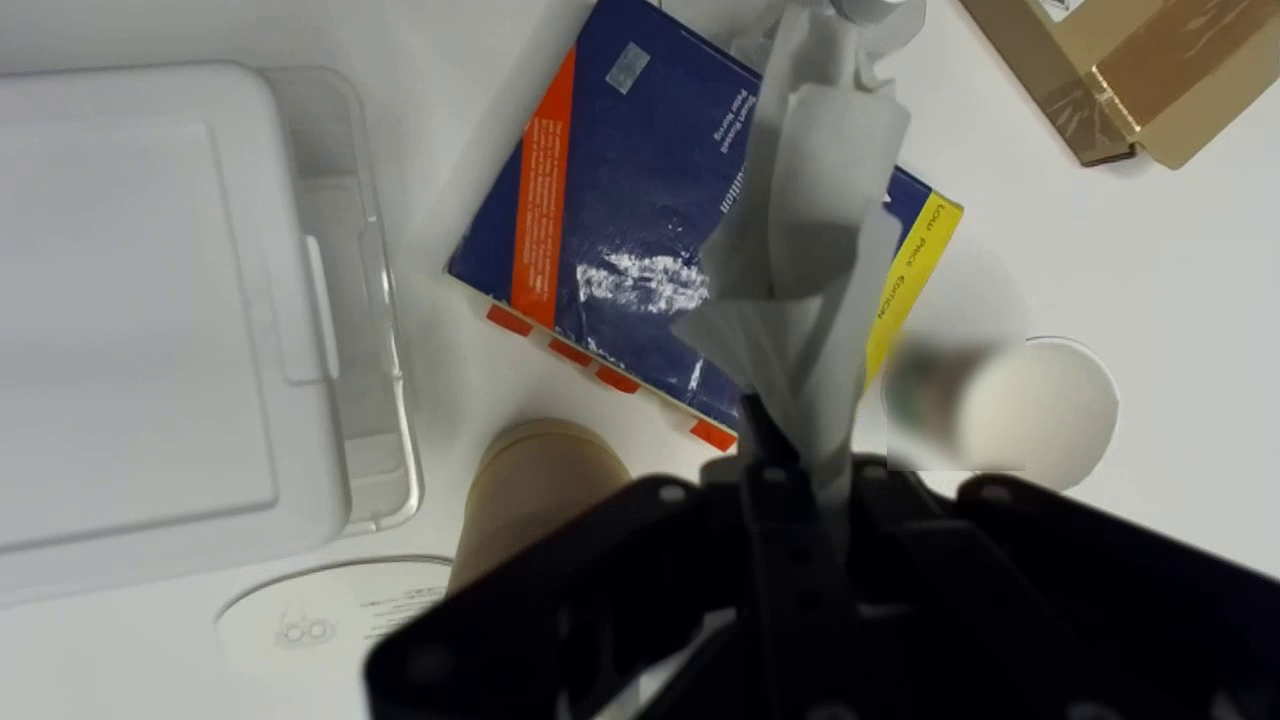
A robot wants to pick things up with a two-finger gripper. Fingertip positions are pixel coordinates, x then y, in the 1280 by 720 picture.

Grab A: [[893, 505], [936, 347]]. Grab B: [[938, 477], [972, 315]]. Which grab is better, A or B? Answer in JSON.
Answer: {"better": "B", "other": "slips"}

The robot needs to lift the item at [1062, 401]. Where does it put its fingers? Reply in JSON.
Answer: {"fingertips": [[989, 476], [1017, 315]]}

